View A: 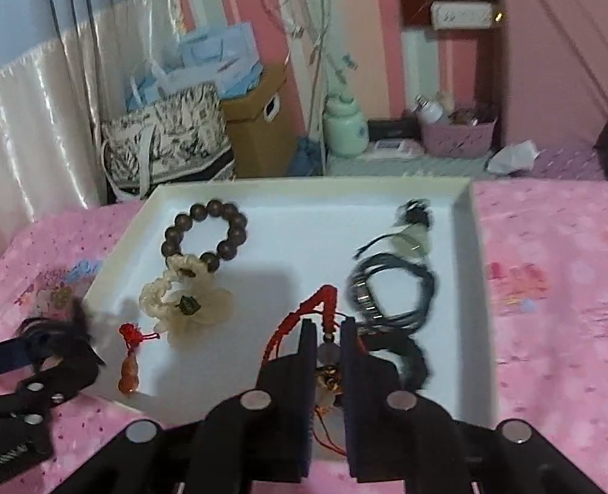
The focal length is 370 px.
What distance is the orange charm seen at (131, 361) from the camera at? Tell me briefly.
Looks like 27.7 cm.
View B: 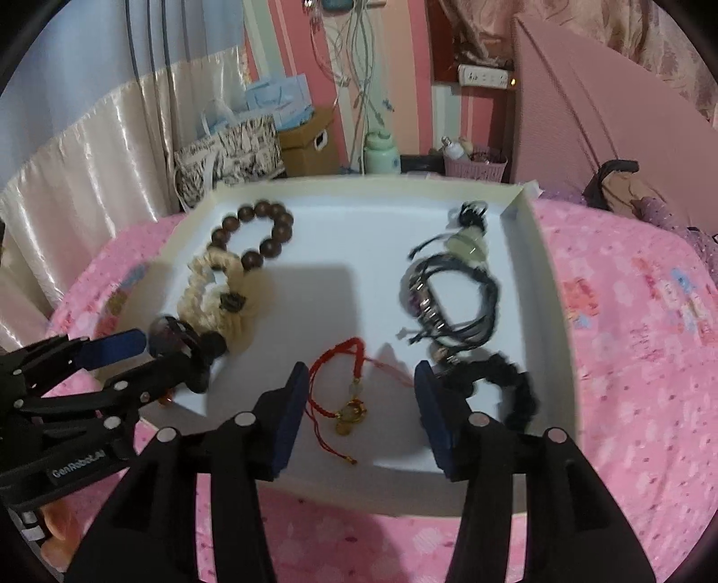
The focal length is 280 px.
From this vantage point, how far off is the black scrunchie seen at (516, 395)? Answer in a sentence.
The black scrunchie seen at (516, 395) sits about 12.5 cm away.
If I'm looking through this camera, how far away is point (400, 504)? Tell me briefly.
11.3 cm or so.
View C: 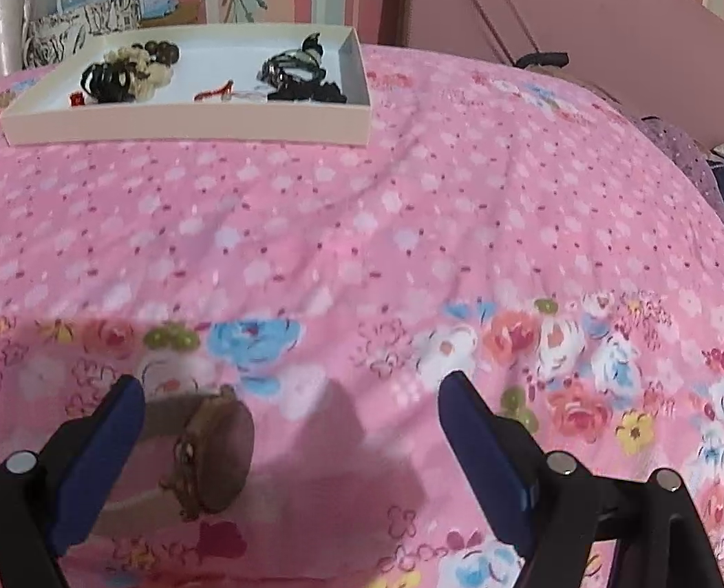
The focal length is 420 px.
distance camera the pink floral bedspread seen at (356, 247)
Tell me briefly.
Approximately 23.7 cm.
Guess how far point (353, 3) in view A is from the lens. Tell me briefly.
Approximately 75.4 cm.
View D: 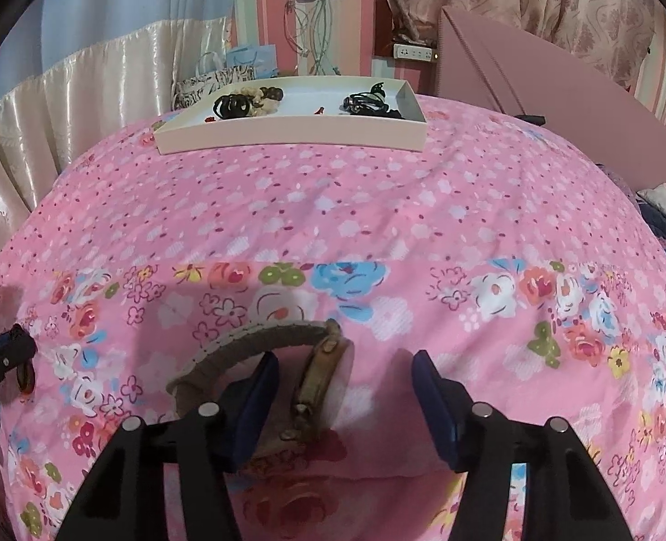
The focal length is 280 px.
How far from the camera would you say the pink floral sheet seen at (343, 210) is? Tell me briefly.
Roughly 20.0 cm.
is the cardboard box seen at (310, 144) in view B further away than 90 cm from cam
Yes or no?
No.
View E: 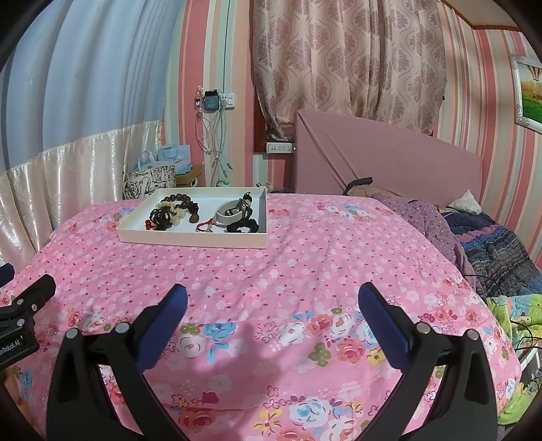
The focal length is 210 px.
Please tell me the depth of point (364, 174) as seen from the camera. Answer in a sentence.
It's roughly 114.9 cm from the lens.
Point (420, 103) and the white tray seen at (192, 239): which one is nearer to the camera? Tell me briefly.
The white tray seen at (192, 239), I think.
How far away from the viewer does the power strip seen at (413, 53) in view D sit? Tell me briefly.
Somewhere near 78.2 cm.
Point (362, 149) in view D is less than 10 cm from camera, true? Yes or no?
No.
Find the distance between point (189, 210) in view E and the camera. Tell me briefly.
49.3 cm from the camera.
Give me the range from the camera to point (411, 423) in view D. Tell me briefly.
Depth: 10.4 cm.
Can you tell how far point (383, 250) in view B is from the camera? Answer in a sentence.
The depth is 22.0 cm.
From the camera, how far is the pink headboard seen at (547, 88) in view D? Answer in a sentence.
It's roughly 69.0 cm from the lens.
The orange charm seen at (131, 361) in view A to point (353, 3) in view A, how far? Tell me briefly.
About 86.9 cm apart.
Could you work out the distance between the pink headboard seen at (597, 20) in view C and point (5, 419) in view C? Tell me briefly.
Around 143.2 cm.
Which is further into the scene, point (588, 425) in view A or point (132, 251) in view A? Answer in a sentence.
I think point (132, 251) in view A.
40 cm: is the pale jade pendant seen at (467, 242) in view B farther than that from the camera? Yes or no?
No.
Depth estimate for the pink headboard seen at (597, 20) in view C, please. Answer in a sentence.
The depth is 90.7 cm.
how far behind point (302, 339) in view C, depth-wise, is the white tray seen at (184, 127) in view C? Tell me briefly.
9.3 cm, approximately.
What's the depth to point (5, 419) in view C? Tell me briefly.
Roughly 13.4 cm from the viewpoint.
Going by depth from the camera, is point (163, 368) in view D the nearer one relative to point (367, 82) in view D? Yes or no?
Yes.
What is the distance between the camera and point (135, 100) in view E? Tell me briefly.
Looks like 66.3 cm.
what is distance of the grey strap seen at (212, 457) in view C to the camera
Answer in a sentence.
That's 12.3 cm.
